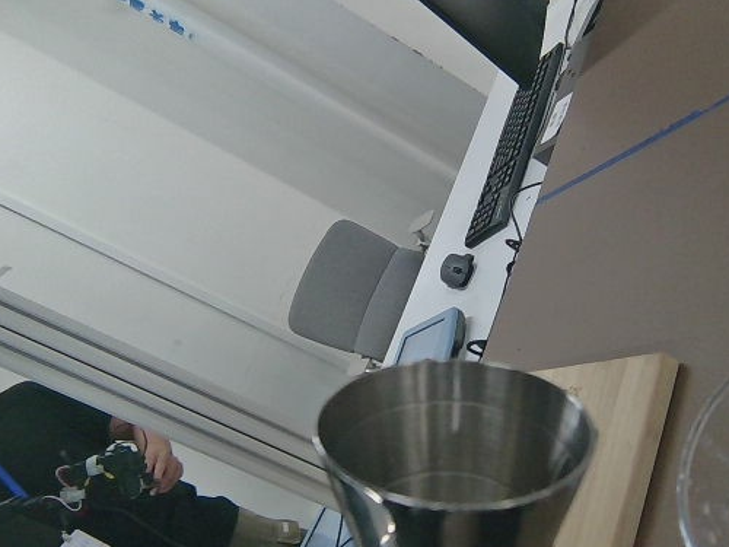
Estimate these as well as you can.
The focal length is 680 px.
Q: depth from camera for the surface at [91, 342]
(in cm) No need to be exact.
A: 65cm
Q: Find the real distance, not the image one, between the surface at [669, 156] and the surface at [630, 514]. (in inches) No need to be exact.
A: 14in
